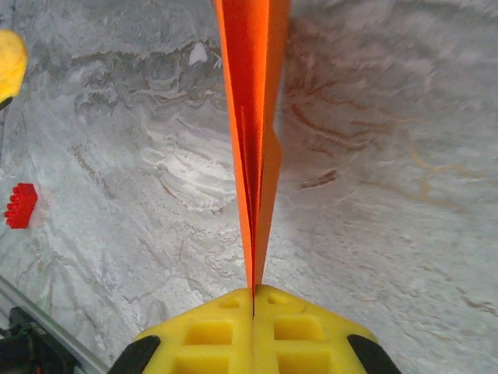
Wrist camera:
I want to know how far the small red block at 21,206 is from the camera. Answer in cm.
about 43.1 centimeters
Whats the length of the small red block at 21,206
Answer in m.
about 0.071 meters
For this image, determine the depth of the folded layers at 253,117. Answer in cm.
about 9.0 centimeters
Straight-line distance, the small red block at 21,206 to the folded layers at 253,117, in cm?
about 47.6 centimeters
